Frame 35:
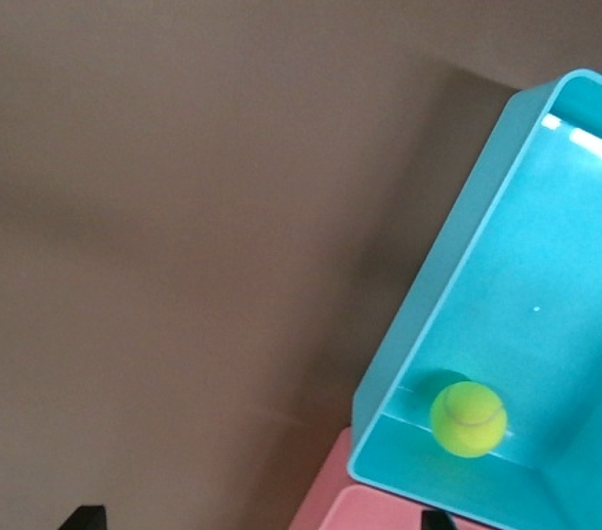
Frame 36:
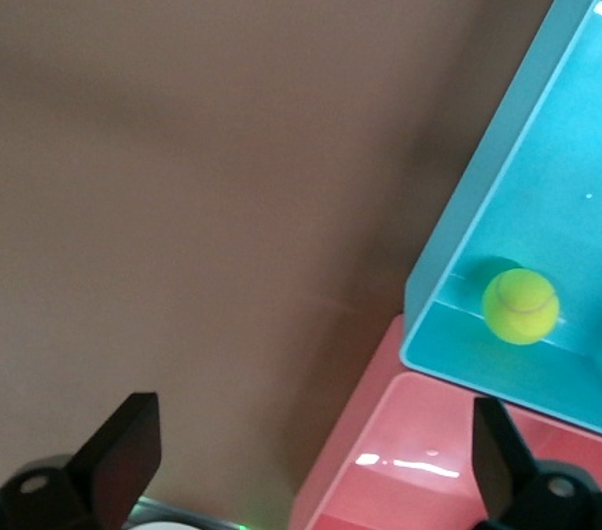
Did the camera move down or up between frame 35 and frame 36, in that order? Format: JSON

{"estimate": "down"}

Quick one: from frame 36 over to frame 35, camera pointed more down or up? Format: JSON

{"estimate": "up"}

